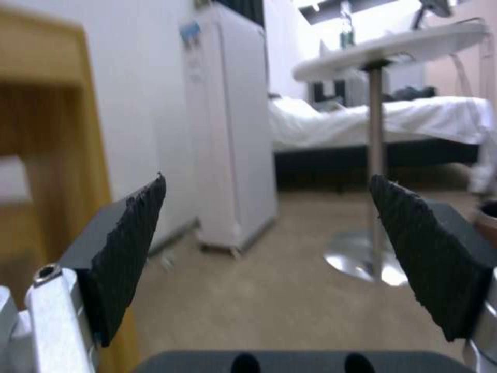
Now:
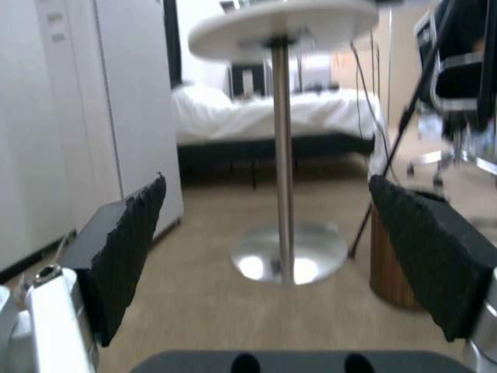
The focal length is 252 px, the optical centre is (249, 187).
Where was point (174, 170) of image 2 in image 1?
[271, 177]
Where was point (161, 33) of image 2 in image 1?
[263, 61]
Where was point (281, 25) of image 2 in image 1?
[377, 54]
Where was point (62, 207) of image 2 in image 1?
[186, 204]
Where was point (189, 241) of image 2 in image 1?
[284, 239]
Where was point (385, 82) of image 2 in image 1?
out of view
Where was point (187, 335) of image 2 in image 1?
[293, 311]
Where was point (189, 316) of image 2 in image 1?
[293, 298]
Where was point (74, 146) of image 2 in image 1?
[203, 159]
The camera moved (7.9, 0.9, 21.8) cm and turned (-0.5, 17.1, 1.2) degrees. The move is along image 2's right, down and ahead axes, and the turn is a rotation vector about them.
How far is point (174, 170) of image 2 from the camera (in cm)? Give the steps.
In image 1: (271, 177)
Lens distortion: small
Corrected for the turn = (271, 177) rotated by (0.5, -17.1, -1.2) degrees = (195, 175)
Shift in x = 195 - 174 = 21 px
Pixels from centre = 195 - 249 = -54 px
Depth = (focal length * move right - pixels from centre * move ahead) / shift = (252 * 7.9 - (-54) * 21.8) / 21 = (1990.8 - (-1177.2)) / 21 = 3168 / 21 = 150.9 cm
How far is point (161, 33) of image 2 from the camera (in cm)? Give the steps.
In image 1: (263, 61)
Lens distortion: small, but non-square pixels can throw off triangulation
Depth ~ 140.5 cm
